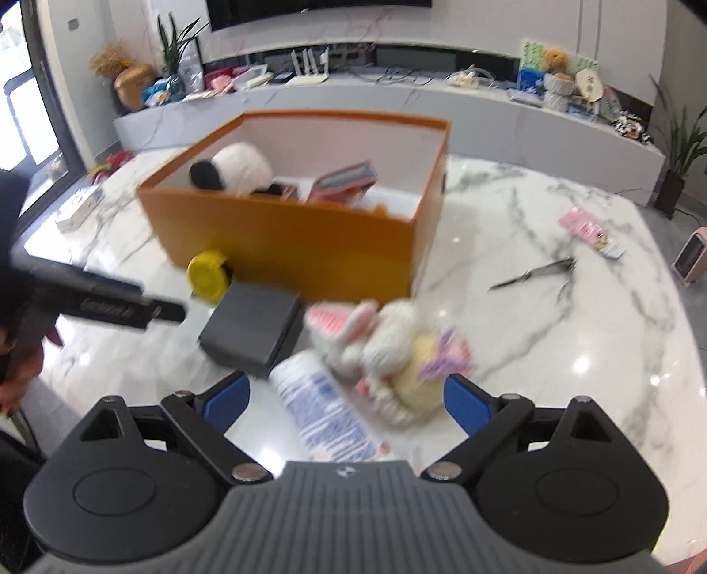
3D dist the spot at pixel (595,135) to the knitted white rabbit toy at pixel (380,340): 60 inches
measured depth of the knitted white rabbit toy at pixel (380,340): 8 inches
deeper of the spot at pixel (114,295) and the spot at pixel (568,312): The spot at pixel (568,312)
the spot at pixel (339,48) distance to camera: 53 inches
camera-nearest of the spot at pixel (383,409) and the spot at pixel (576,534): The spot at pixel (576,534)
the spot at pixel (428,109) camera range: 50 inches
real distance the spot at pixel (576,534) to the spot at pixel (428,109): 61 inches
